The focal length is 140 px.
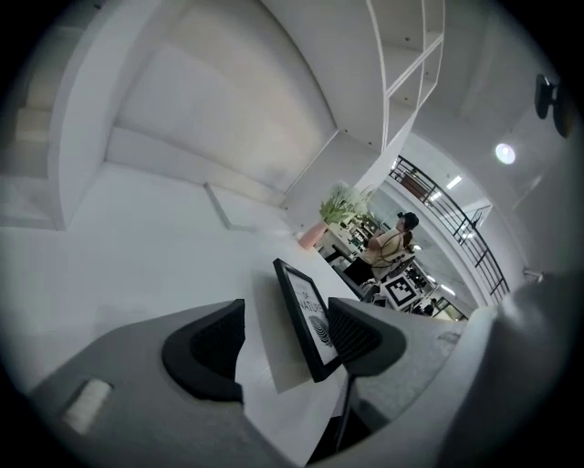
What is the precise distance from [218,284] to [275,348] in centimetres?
12.4

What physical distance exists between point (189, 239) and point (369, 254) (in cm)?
150.5

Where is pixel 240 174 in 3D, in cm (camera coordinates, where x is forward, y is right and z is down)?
(44.3, -17.1, -20.4)

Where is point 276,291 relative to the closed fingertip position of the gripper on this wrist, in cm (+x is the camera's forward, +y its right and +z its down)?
(14.6, -3.5, 6.0)

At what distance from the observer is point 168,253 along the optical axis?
0.523 feet

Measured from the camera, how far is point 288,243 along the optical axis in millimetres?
468

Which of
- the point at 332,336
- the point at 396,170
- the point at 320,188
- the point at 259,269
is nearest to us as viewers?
the point at 332,336

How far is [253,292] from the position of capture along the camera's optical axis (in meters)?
0.219

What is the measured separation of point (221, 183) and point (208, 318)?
44.7 centimetres

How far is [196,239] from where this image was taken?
21.6 cm

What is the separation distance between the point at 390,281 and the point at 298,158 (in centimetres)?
57.4

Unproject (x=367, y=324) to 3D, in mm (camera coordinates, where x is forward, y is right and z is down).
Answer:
(53, 36, 43)

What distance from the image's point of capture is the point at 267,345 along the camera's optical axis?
15.9 cm

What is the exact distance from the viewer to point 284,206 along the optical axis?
706 millimetres

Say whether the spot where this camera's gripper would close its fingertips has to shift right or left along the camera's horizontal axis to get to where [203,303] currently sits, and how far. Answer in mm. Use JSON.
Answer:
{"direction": "left", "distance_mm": 119}

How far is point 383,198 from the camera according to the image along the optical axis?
3784 millimetres

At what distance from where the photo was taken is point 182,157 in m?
0.278

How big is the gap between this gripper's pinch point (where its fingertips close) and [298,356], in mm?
149

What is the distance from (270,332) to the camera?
0.179 m

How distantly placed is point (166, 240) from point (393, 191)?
15.791ft

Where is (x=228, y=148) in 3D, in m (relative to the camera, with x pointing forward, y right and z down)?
(0.358, -0.184, -0.255)

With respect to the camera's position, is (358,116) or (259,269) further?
(358,116)

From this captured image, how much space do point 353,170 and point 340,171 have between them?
56 millimetres

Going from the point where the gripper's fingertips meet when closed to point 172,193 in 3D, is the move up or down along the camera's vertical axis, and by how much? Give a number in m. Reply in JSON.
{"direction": "up", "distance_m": 0.142}

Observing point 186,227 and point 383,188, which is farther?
point 383,188

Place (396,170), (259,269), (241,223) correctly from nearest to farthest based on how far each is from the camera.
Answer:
1. (259,269)
2. (241,223)
3. (396,170)

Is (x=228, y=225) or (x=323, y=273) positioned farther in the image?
(x=323, y=273)
